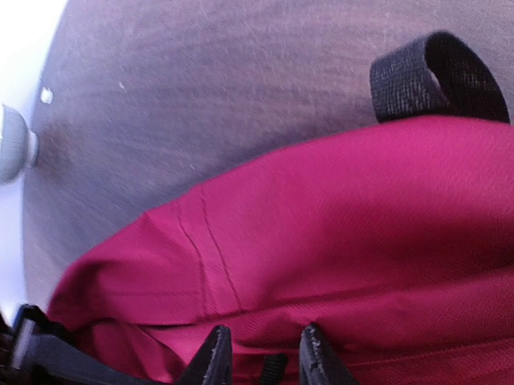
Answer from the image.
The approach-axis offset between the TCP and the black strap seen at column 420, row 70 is 7 millimetres.
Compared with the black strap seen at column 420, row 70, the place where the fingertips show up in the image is lower.
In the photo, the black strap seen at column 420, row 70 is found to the right of the gripper.
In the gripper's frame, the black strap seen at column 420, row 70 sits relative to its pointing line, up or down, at 93 millimetres up.
